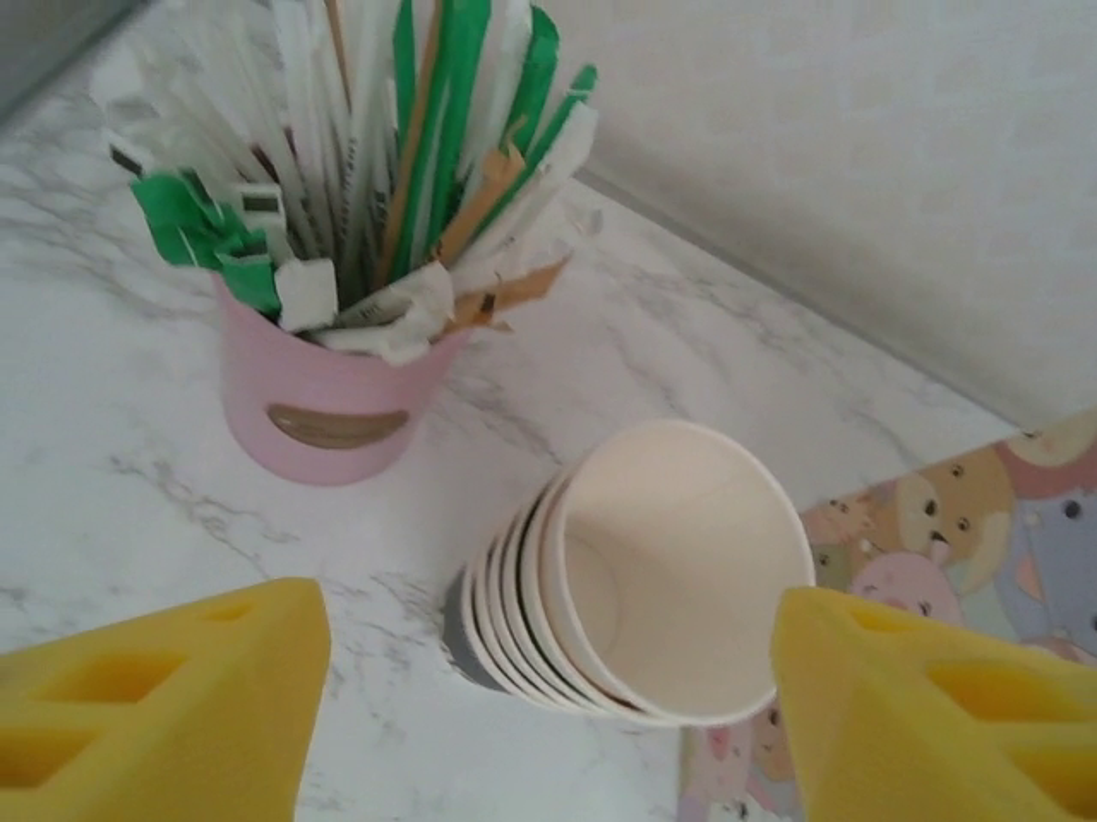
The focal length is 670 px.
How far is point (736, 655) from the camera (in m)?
0.209
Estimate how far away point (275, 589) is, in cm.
8.5
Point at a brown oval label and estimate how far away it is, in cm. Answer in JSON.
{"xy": [333, 432], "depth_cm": 28.5}
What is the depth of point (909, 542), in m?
0.268
